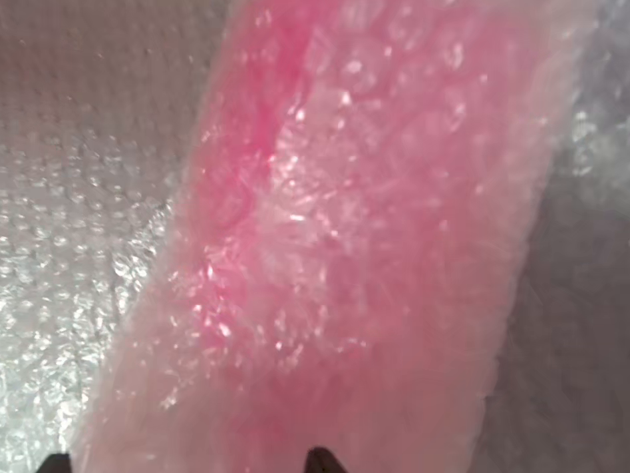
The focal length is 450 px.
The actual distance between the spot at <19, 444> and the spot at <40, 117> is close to 134mm.
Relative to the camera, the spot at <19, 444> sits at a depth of 162mm.
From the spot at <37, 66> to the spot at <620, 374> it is 250mm.
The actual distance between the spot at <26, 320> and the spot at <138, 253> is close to 57mm.
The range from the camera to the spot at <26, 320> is 167mm.
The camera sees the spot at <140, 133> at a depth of 180mm.
